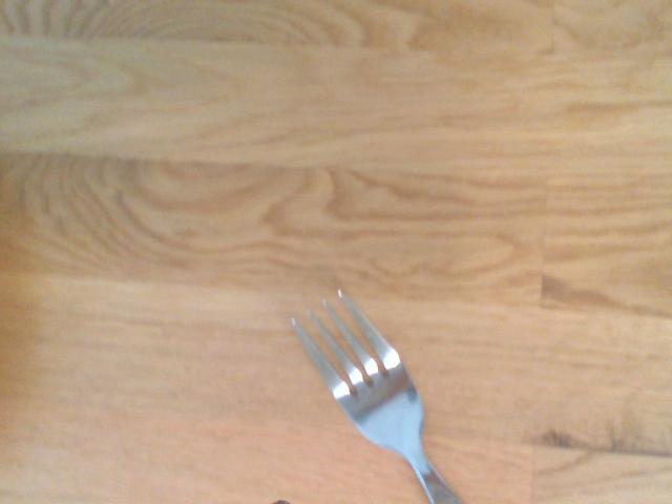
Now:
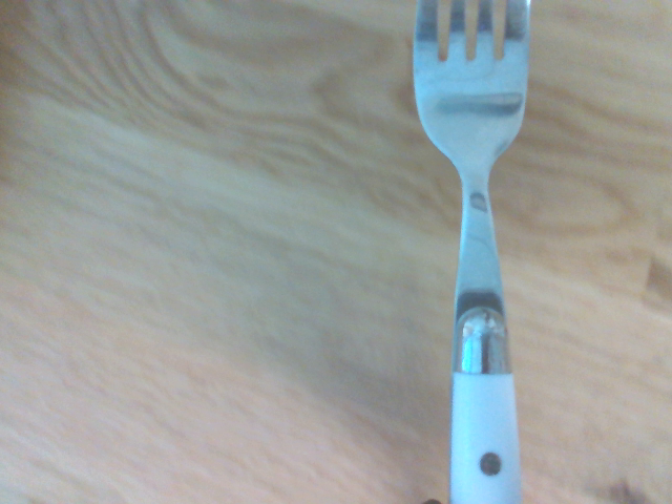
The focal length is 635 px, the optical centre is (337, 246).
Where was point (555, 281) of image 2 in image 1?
[475, 312]
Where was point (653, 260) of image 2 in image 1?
[544, 276]
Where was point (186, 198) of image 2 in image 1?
[183, 321]
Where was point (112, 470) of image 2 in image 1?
out of view
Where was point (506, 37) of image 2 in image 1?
moved
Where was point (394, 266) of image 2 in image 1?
[353, 331]
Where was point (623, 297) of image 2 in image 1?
[527, 311]
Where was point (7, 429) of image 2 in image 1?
out of view
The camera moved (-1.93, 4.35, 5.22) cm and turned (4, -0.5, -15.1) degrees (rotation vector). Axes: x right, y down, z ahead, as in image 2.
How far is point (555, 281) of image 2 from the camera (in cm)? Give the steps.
Same point in image 1: (475, 312)
Lens distortion: small
With the camera's turn undone = (475, 312) rotated by (-4, 0.5, 15.1) degrees = (454, 392)
Parallax in y = 392 - 281 = 111 px
Pixels from centre = 392 - 246 = 146 px
Depth = (focal length * move down - pixels from centre * move ahead) / parallax = (635 * 4.35 - 146 * 5.22) / 111 = (2762.25 - 762.12) / 111 = 2000.13 / 111 = 18.0 cm
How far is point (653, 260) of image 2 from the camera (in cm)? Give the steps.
Same point in image 1: (544, 276)
Lens distortion: small
With the camera's turn undone = (544, 276) rotated by (-4, 0.5, 15.1) degrees = (531, 375)
Parallax in x = 531 - 653 = -122 px
Pixels from centre = 531 - 337 = 194 px
Depth = (focal length * move right - pixels from centre * move ahead) / parallax = (635 * (-1.93) - 194 * 5.22) / (-122) = (-1225.55 - 1012.68) / (-122) = -2238.23 / (-122) = 18.3 cm
